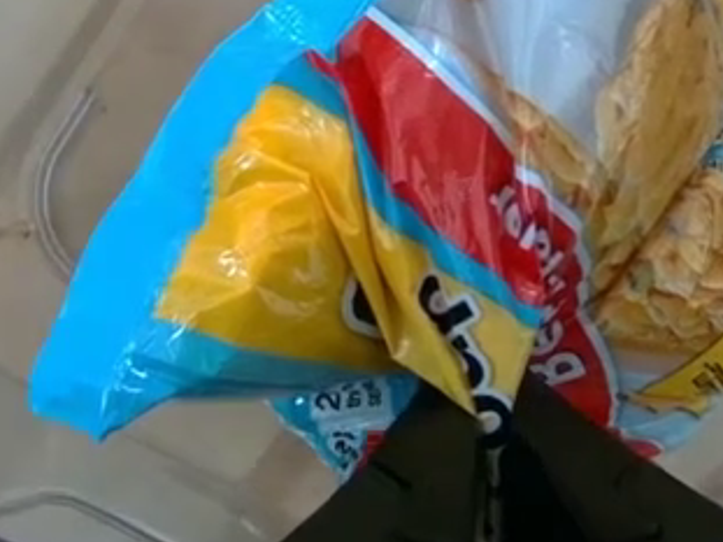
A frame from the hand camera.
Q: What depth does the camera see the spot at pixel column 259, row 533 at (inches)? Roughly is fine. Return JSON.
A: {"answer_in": 8}
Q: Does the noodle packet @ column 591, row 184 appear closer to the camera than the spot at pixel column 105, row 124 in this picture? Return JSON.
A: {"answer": true}
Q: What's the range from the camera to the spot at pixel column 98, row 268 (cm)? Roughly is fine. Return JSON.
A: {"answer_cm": 9}
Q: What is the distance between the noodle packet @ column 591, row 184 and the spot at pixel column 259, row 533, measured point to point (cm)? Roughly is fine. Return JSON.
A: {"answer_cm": 15}
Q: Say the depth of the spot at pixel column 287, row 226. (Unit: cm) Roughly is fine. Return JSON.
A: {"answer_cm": 8}
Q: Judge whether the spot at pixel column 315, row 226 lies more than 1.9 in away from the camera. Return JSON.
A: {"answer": true}
